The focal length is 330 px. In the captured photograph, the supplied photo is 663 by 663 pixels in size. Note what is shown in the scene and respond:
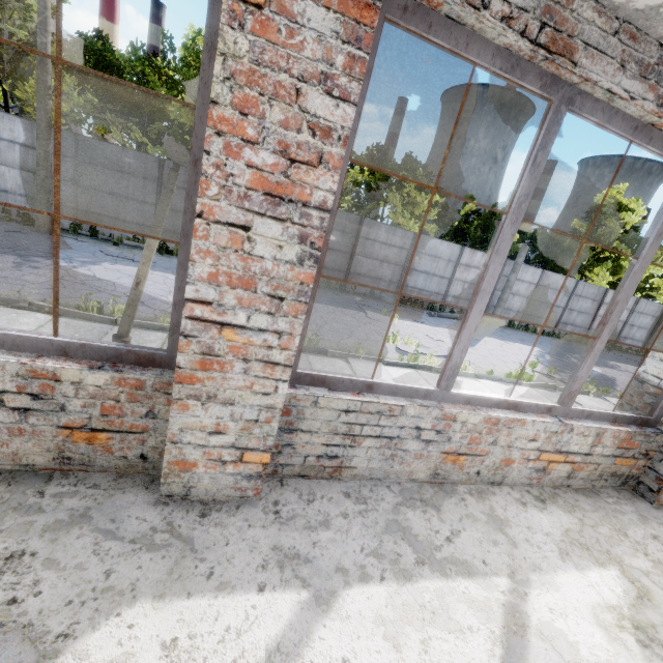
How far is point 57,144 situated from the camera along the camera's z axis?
12836mm

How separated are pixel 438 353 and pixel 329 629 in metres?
9.68

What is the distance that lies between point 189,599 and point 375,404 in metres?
1.45

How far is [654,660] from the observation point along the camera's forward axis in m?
1.84

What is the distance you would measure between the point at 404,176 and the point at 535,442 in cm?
1985

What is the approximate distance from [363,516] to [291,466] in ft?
1.93

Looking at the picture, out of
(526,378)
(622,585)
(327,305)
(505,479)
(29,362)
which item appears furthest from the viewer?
(327,305)

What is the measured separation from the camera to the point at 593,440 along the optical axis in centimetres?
305

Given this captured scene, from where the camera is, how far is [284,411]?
219 cm

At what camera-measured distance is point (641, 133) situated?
86.1 inches

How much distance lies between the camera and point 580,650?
179cm

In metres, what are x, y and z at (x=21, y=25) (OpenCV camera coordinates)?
(-12.58, -12.41, 13.44)

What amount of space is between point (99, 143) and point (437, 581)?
675 inches

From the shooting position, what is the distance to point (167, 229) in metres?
14.7

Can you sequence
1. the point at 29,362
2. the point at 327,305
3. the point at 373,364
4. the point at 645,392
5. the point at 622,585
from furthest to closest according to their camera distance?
the point at 327,305, the point at 373,364, the point at 645,392, the point at 622,585, the point at 29,362

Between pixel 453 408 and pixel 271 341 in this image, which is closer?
pixel 271 341

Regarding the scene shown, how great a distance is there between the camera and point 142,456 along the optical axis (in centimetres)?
207

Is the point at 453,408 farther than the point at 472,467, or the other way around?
the point at 472,467

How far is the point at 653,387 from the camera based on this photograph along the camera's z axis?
3.46 m

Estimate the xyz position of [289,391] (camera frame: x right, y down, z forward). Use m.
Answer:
(-0.27, 0.39, 2.16)

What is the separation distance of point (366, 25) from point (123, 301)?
8381mm

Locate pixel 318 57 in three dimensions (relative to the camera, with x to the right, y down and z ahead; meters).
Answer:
(-0.05, -1.14, 1.38)

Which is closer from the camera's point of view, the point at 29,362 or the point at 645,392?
the point at 29,362
